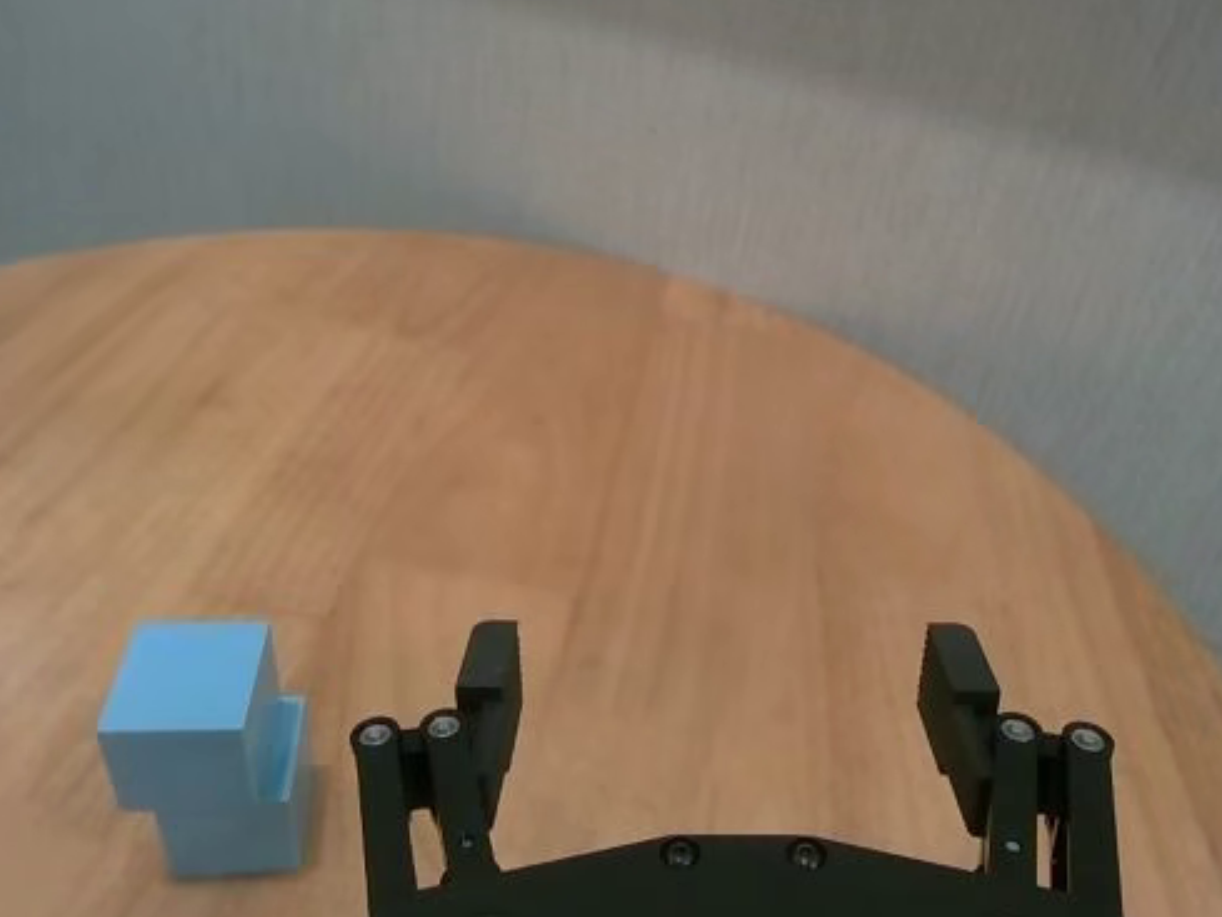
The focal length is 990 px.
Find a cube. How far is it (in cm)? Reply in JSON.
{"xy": [188, 715], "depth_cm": 21.0}
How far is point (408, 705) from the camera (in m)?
0.290
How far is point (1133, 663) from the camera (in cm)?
33.9
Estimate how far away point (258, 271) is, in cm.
48.0
